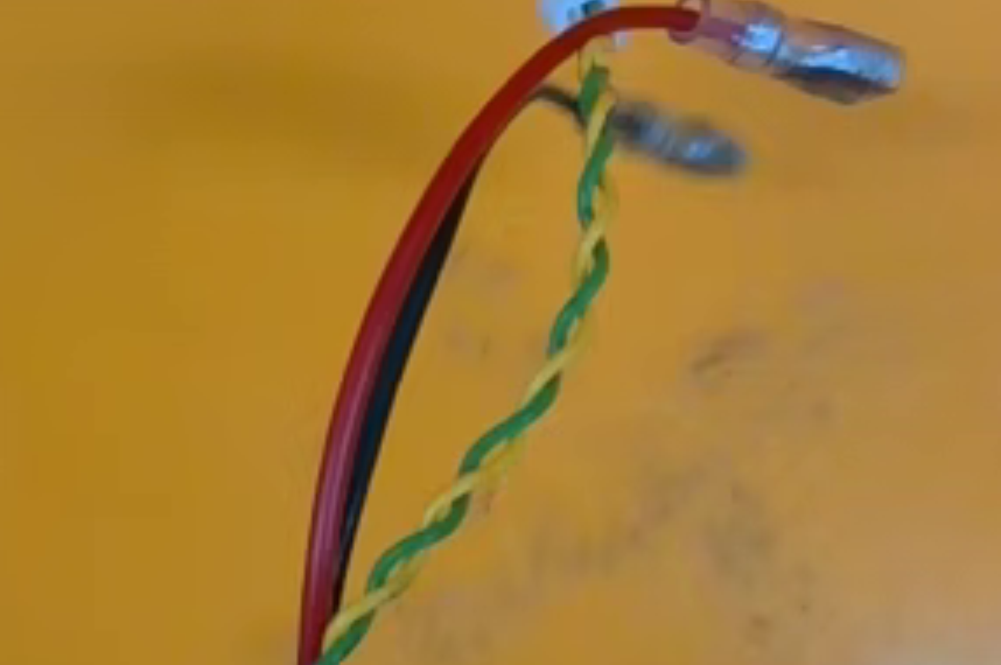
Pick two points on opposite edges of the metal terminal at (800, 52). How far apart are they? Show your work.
True size: about 2.8 cm
Edges: (696, 21), (900, 83)
Size in pixels = sqrt((900 - 696)^2 + (83 - 21)^2) = 213 px
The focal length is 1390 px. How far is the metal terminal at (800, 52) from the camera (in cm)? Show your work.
Distance = focal length * true size / size in pixels = 1390 * 2.8 / 213 = 18.3 cm
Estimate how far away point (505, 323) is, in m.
0.185
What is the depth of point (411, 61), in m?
0.173
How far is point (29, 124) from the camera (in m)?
0.176
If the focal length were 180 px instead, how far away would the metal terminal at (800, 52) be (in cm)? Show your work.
Distance = focal length * true size / size in pixels = 180 * 2.8 / 213 = 2.4 cm
